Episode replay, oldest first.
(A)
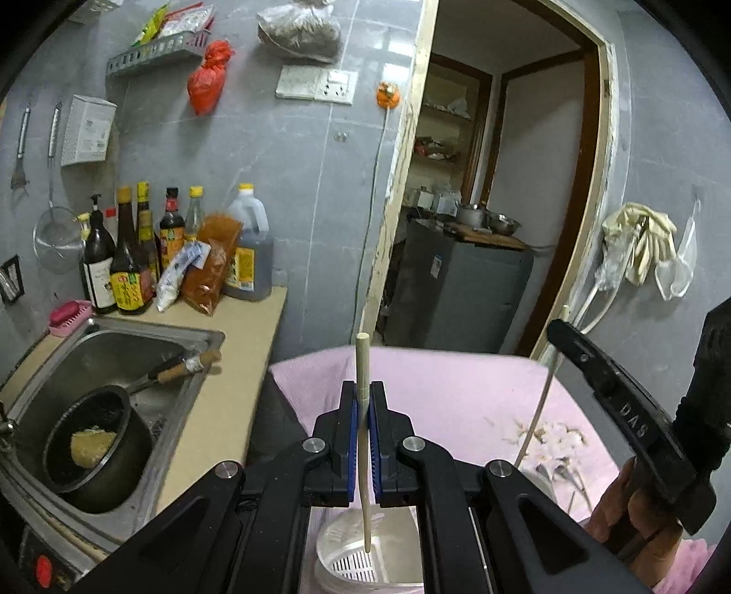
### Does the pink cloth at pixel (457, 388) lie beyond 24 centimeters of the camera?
yep

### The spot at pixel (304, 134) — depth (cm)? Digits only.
51.4

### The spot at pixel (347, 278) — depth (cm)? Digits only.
70.3

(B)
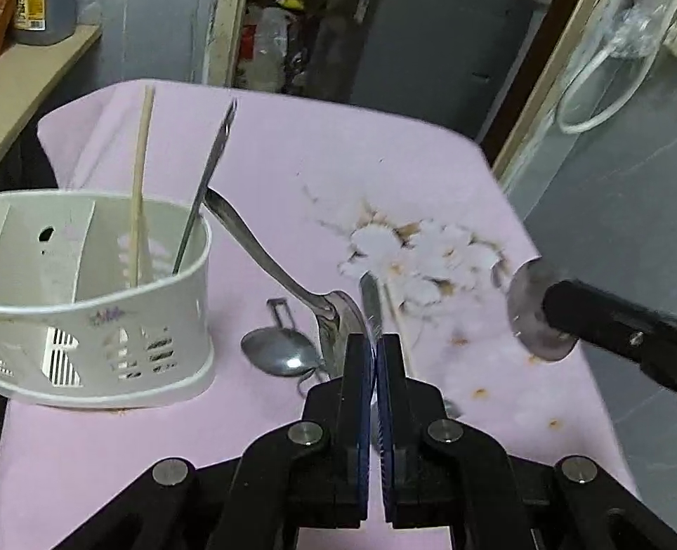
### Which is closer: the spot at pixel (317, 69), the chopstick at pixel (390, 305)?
chopstick at pixel (390, 305)

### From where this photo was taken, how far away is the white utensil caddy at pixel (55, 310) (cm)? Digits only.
16.1

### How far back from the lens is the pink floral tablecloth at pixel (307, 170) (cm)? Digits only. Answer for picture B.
45.4

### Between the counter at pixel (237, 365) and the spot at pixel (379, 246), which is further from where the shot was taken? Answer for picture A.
spot at pixel (379, 246)

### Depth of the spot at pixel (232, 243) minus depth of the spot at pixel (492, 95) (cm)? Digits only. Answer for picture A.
-83.8

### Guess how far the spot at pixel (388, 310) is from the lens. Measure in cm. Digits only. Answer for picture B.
36.2

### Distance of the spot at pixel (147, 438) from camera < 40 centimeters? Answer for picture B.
yep

